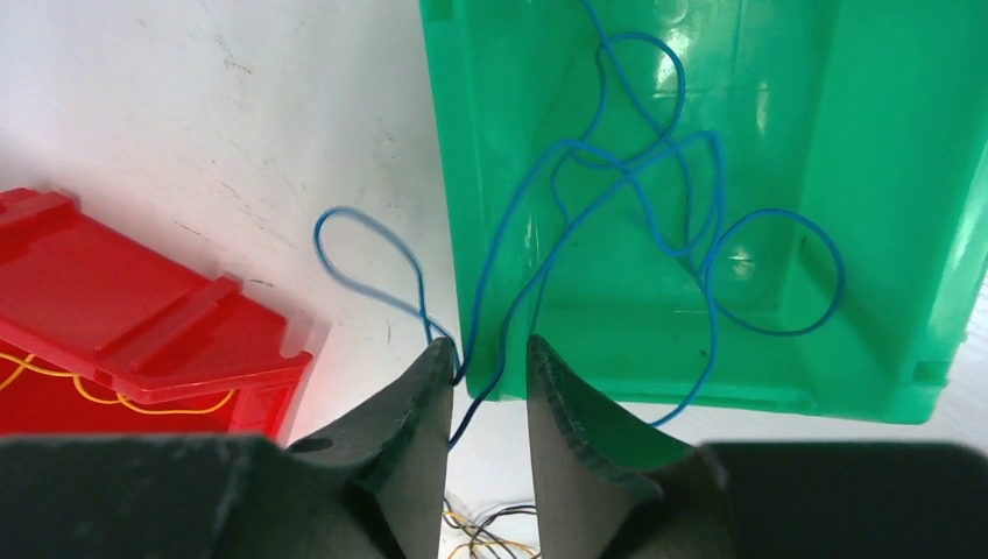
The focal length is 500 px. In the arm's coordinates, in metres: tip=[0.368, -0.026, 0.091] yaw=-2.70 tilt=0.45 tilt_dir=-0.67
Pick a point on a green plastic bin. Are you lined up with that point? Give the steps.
Green plastic bin: pixel (838, 86)
Spot straight below the gripper: (484, 339)
Gap right in the picture ≈ 0.101 m
Gap up in the picture ≈ 0.066 m
Picture right, in the arm's axes = (cos(yaw), sin(yaw)) = (cos(-2.70), sin(-2.70)) = (-0.904, -0.427)
Picture up, in the arm's axes = (-sin(yaw), cos(yaw)) = (0.427, -0.904)
Move = gap right × picture right + gap up × picture up = 0.101 × (-0.904, -0.427) + 0.066 × (0.427, -0.904) = (-0.063, -0.103) m
Target = tip + move = (0.368, -0.026) + (-0.063, -0.103) = (0.305, -0.129) m
Distance to move = √((-0.063)² + (-0.103)²) = 0.121 m
Lined up (within 0.02 m)? 0.121 ≥ 0.02, so no
